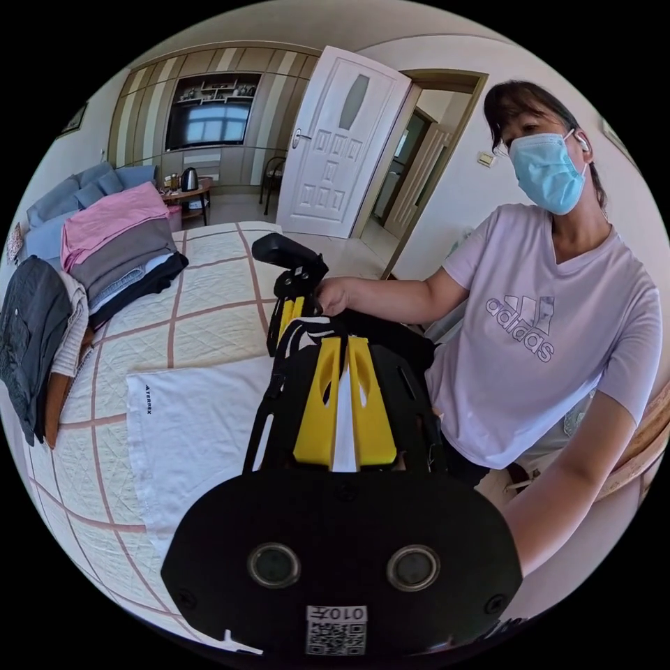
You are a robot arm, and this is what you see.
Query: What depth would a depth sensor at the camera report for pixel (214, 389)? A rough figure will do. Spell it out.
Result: twenty-six centimetres
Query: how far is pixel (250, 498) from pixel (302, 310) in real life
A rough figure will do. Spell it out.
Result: twenty-two centimetres
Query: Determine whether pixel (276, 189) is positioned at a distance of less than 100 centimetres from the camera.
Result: no
